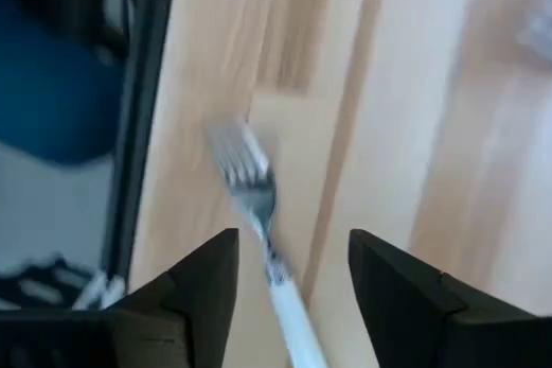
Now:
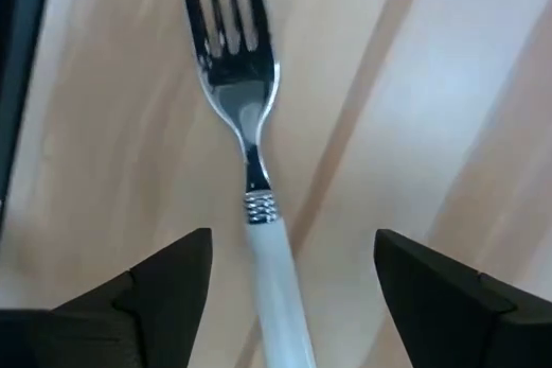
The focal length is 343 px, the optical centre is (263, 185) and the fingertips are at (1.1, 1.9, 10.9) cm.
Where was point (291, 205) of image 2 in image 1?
[298, 271]
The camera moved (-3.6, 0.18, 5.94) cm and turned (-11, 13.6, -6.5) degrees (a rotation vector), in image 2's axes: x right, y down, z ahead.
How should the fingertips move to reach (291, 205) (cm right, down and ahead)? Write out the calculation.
In image 1: (298, 271)
Lens distortion: small
Without the rotation = (298, 271) rotated by (11, -13.6, 6.5) degrees = (210, 202)
Disparity in x = 210 - 291 = -81 px
Pixels from centre = 210 - 263 = -53 px
Depth = (focal length * move right - pixels from centre * move ahead) / disparity = (343 * (-3.6) - (-53) * 5.94) / (-81) = (-1234.8 - (-314.82)) / (-81) = -919.98 / (-81) = 11.4 cm
Right of the camera = (x - centre x) * depth / focal length = (291 - 263) * 11.4 / 343 = 0.9 cm
Down from the camera = (y - centre y) * depth / focal length = (205 - 185) * 11.4 / 343 = 0.7 cm
Offset = (right, down, depth) - fingertips = (0.9, 0.7, 11.4) - (1.1, 1.9, 10.9) = (-0.2, -1.2, 0.5) cm
Would the fingertips close on that exact spot? maybe
